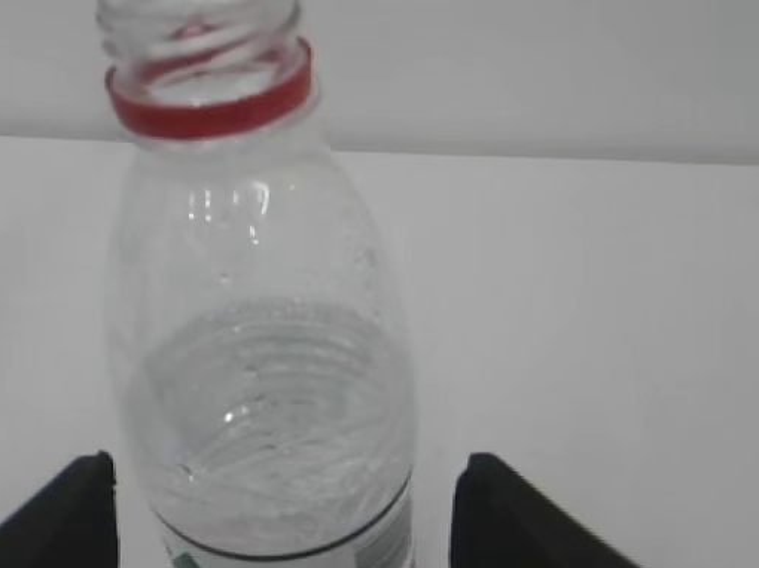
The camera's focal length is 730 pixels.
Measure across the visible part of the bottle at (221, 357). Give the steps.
Actual span ~ 15.2 cm
Edge pixels: (110, 365), (406, 346)
Span in the image = sqrt((406 - 110)**2 + (365 - 346)**2) = 297 px
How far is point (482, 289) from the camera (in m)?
0.40
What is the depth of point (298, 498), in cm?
13.6
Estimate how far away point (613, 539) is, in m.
0.27
